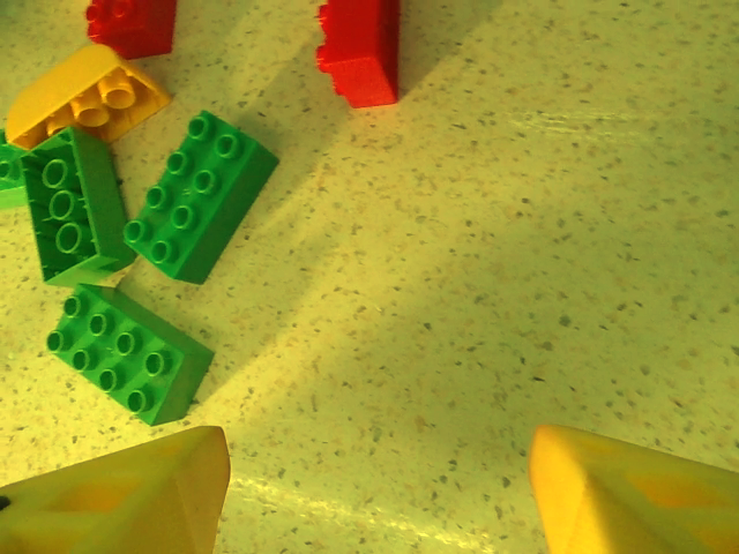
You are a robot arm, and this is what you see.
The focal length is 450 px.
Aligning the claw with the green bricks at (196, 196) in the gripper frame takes 7.0 cm to the left and 2.4 cm up.
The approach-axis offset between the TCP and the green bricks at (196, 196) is 10.5 cm.
